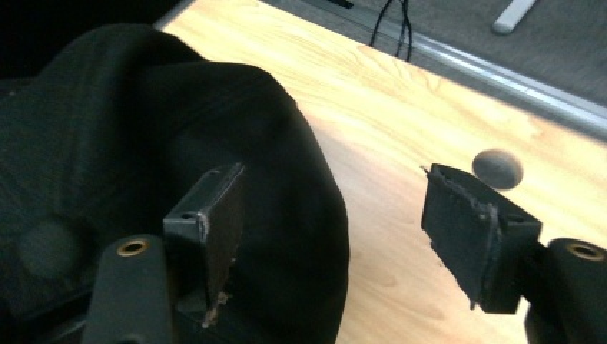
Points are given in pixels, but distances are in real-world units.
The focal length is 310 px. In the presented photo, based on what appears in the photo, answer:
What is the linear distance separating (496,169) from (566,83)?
3.364 feet

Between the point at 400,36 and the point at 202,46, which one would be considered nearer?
the point at 202,46

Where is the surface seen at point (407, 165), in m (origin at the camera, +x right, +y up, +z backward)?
(0.120, 0.008, -0.355)

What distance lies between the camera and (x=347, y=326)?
0.295 m

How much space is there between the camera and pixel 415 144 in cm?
36.4

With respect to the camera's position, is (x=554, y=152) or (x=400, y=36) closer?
(x=554, y=152)

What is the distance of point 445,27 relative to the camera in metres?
1.219

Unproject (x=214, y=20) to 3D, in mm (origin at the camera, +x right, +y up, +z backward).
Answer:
(-147, 253, -515)

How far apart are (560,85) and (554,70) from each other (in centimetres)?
6.0

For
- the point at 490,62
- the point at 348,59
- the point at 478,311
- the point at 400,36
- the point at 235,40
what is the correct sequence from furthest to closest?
the point at 400,36, the point at 490,62, the point at 235,40, the point at 348,59, the point at 478,311

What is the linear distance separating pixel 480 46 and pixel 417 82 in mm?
987

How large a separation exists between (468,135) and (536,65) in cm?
102.3

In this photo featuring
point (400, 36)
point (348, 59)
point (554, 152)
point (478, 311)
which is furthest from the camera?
point (400, 36)

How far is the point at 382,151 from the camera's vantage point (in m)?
0.367

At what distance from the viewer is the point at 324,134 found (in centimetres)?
38.8

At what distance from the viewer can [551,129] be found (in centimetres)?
34.7

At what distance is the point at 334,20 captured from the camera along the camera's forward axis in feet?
4.381

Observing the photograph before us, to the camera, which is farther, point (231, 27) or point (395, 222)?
point (231, 27)

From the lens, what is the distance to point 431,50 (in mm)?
1186

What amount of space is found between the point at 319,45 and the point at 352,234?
0.280 metres

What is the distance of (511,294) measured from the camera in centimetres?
7.3

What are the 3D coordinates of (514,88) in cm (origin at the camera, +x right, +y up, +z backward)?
(73.6, 29.3, -106.7)

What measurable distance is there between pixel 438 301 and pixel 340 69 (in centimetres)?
30.7
